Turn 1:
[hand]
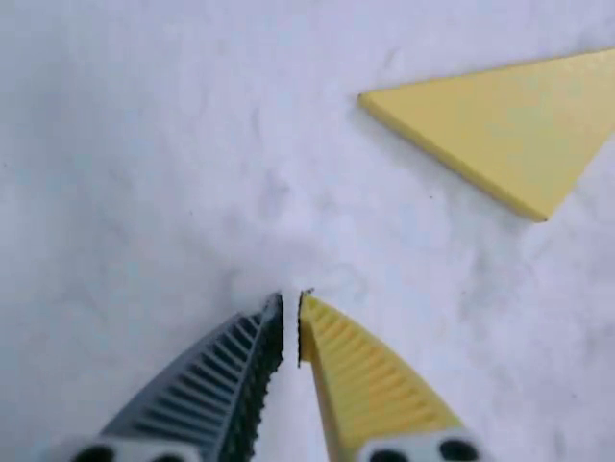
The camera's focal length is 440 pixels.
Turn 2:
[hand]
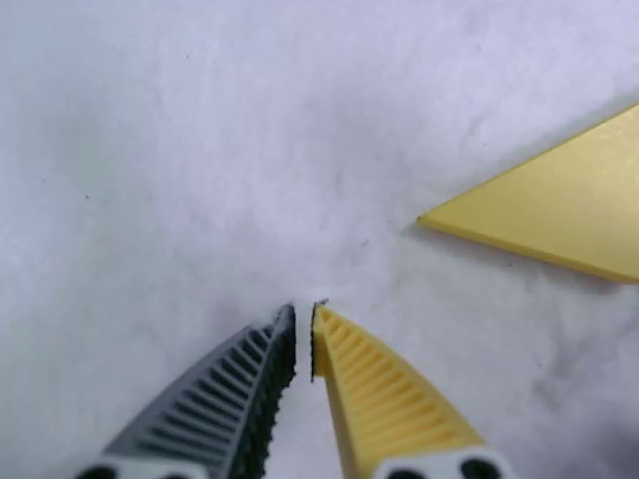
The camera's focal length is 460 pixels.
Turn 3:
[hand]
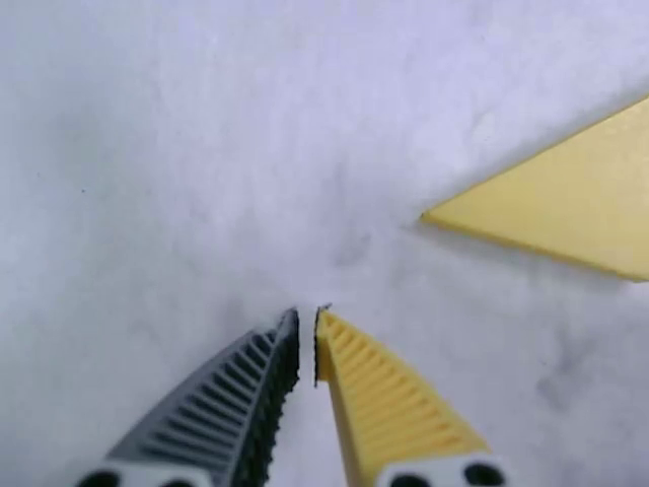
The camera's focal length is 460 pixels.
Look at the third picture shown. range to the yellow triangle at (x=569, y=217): 12.7 centimetres.
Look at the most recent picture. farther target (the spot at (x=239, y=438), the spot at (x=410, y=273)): The spot at (x=410, y=273).
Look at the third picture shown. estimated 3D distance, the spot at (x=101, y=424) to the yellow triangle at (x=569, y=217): 14.6 centimetres.
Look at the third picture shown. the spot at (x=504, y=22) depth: 14.0 centimetres.
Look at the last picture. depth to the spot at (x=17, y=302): 14.2 centimetres.
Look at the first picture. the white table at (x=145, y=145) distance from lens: 13.3 centimetres.
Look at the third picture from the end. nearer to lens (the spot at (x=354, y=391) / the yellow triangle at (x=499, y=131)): The spot at (x=354, y=391).
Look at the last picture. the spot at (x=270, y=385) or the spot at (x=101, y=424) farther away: The spot at (x=101, y=424).
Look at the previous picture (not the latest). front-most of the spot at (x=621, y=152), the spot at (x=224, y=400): The spot at (x=224, y=400).
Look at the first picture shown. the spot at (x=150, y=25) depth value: 13.3 centimetres.
